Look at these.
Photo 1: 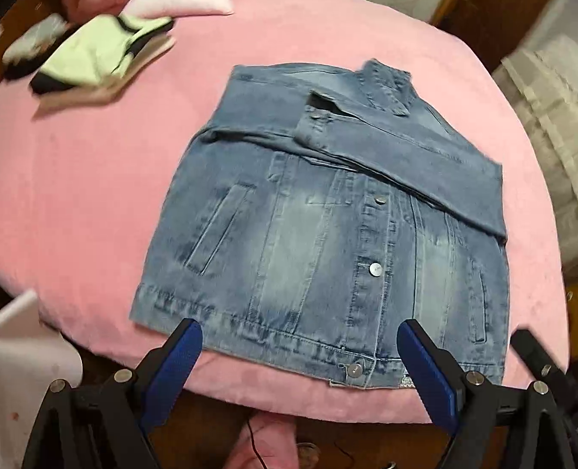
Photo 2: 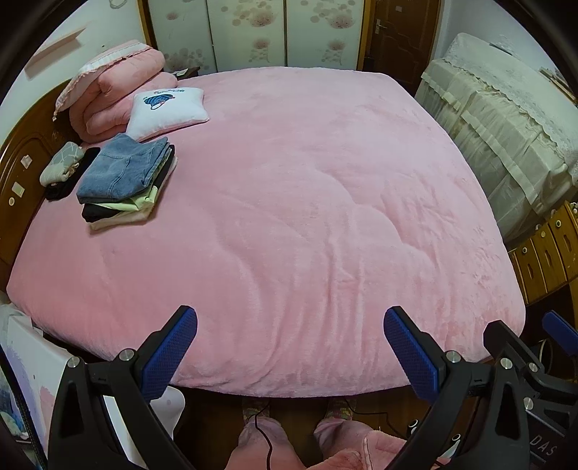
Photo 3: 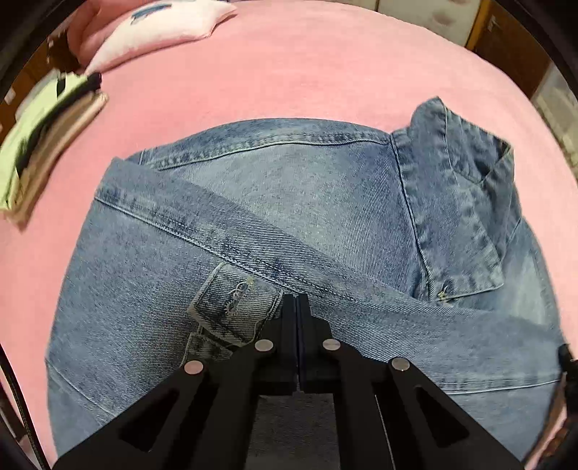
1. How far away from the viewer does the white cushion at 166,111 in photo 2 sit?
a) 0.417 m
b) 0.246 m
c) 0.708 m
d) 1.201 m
c) 0.708 m
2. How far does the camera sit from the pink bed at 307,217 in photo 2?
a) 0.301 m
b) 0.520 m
b) 0.520 m
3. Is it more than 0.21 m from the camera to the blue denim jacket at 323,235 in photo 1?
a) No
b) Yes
b) Yes
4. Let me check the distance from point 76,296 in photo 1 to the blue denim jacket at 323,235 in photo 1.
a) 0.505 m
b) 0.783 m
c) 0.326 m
c) 0.326 m
